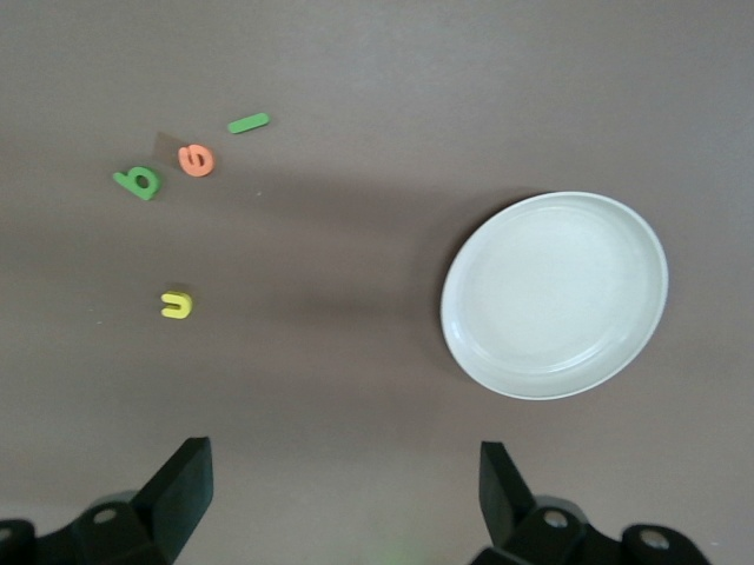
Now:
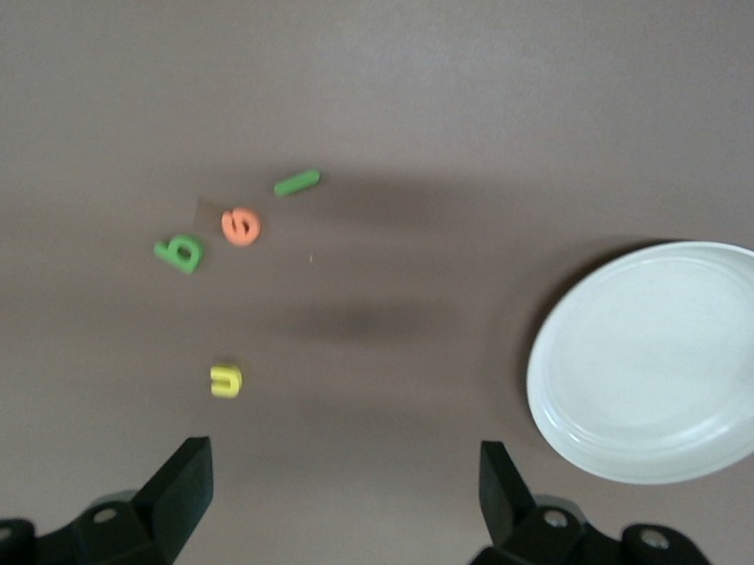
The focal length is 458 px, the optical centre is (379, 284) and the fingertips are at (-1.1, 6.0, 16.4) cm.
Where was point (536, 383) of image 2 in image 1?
[450, 313]
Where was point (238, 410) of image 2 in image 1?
[188, 333]
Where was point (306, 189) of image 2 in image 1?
[257, 129]
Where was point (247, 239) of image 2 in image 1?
[202, 172]
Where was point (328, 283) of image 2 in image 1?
[273, 216]
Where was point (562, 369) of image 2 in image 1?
[473, 302]
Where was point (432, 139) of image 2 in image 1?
[368, 93]
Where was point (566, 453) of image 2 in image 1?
[475, 375]
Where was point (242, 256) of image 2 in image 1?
[196, 187]
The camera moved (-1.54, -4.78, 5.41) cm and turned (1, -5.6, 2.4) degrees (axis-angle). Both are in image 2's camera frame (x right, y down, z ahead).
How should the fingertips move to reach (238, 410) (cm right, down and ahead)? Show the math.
In image 1: (188, 333)
Lens distortion: small
Without the rotation = (188, 333) rotated by (-1, 5.6, -2.4) degrees = (241, 346)
Shift in y = 346 − 410 = -64 px
Pixels from centre = 346 − 284 = 62 px
Depth = (focal length × move down − pixels from centre × move ahead) / shift = (458 × (-4.78) − 62 × 5.41) / (-64) = (-2189.24 − 335.42) / (-64) = -2524.66 / (-64) = 39.4 cm
Right of the camera ≈ -12.3 cm
Down from the camera ≈ 10.9 cm
From the fingertips = (right, down, depth) − fingertips = (-12.3, 10.9, 39.4) − (-1.1, 6.0, 16.4) = (-11.2, 4.9, 23.0) cm
Between the fingers? no
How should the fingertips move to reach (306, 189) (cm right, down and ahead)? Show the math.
In image 1: (257, 129)
Lens distortion: small
Without the rotation = (257, 129) rotated by (-1, 5.6, -2.4) degrees = (298, 145)
Shift in y = 145 − 189 = -44 px
Pixels from centre = 145 − 284 = -139 px
Depth = (focal length × move down − pixels from centre × move ahead) / shift = (458 × (-4.78) − (-139) × 5.41) / (-44) = (-2189.24 − (-751.99)) / (-44) = -1437.25 / (-44) = 32.7 cm
Right of the camera = (x − centre x) × depth / focal length = (306 − 379) × 32.7 / 458 = -5.2 cm
Down from the camera = (y − centre y) × depth / focal length = (189 − 284) × 32.7 / 458 = -6.8 cm
From the fingertips = (right, down, depth) − fingertips = (-5.2, -6.8, 32.7) − (-1.1, 6.0, 16.4) = (-4.1, -12.8, 16.3) cm
Between the fingers? no
